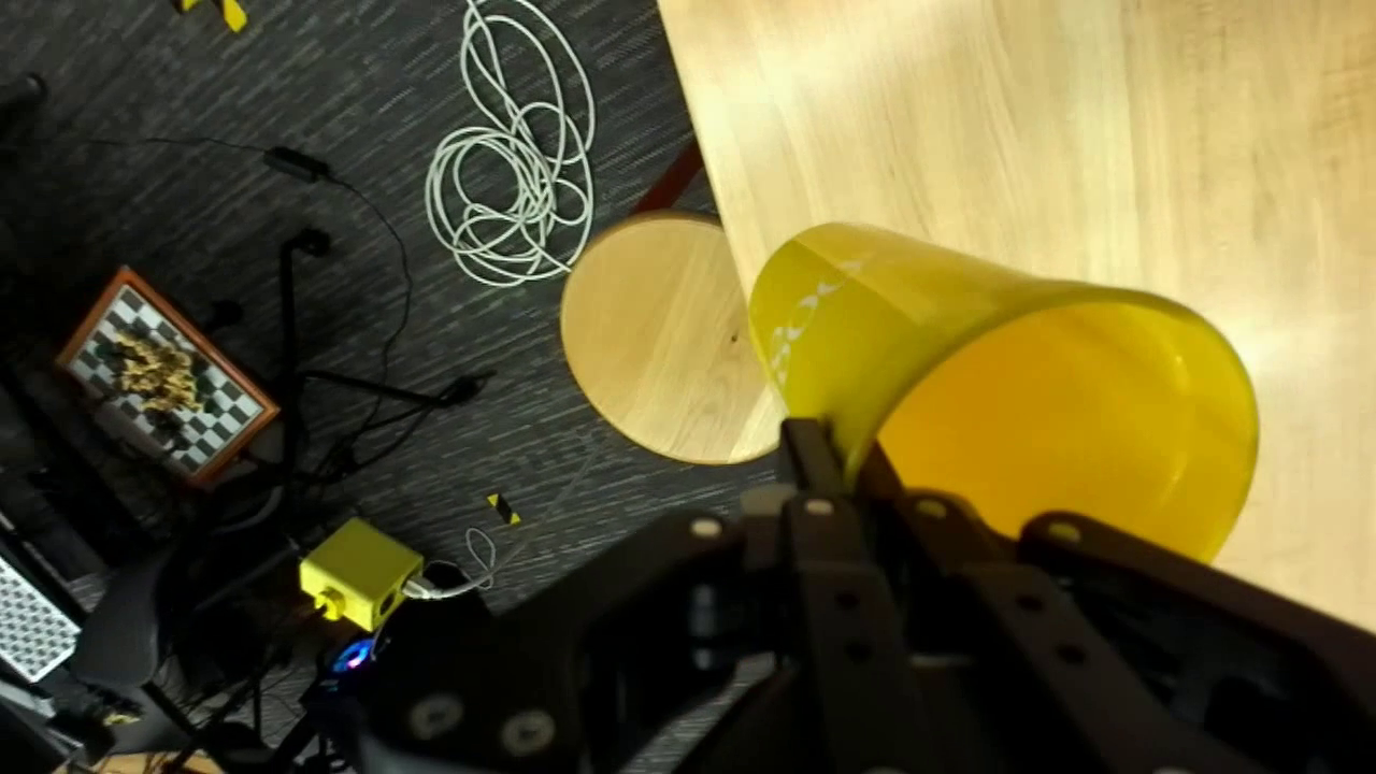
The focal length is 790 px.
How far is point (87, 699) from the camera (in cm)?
185.8
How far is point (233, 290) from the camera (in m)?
2.107
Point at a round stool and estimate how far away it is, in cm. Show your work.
Pixel: (657, 332)
Edges: (621, 222), (700, 463)
Apparent size = √((700 − 621)² + (463 − 222)²) = 254 px
Actual size ≈ 32.5 cm
Depth = focal length × actual size / apparent size = 790 × 32.5 / 254 = 101.1 cm
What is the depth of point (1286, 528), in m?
0.495
